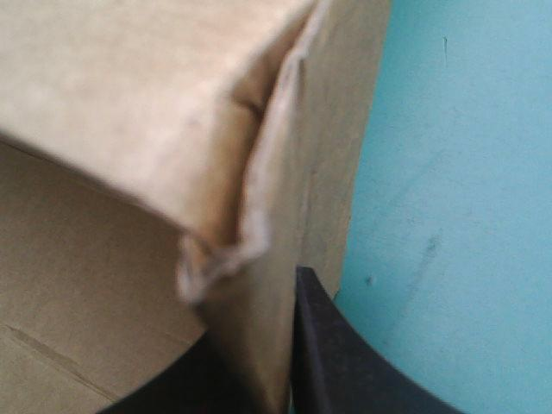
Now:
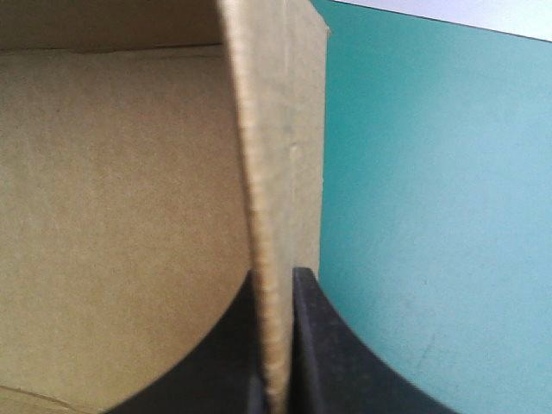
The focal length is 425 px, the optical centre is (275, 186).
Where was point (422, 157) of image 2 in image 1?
out of view
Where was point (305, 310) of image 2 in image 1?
on the gripper
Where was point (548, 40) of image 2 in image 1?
out of view
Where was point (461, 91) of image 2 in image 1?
out of view
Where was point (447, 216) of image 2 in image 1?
out of view
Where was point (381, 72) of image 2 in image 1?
out of view
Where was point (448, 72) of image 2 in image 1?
out of view
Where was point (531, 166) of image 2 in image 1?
out of view
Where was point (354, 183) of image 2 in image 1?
out of view
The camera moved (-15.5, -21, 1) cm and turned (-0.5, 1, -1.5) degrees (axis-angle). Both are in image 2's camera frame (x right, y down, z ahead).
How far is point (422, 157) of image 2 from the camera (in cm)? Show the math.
Match in image 1: out of view, so can't triangulate
Depth by eye ≈ 36.1 cm
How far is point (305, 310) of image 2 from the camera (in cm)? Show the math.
Match in image 1: it moves with the camera, so can't triangulate
Depth by eye ≈ 9.3 cm
